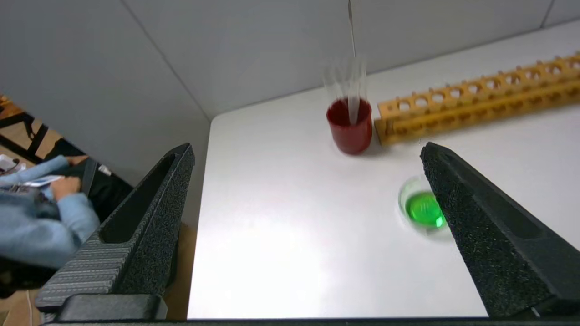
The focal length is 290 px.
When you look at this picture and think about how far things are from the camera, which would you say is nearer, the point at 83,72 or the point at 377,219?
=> point at 377,219
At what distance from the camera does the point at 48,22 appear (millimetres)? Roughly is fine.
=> 562
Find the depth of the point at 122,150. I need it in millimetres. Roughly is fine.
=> 877
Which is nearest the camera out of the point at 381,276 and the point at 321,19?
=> point at 381,276
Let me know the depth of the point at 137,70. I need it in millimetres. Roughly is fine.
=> 662
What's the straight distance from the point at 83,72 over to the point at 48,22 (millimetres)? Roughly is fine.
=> 117
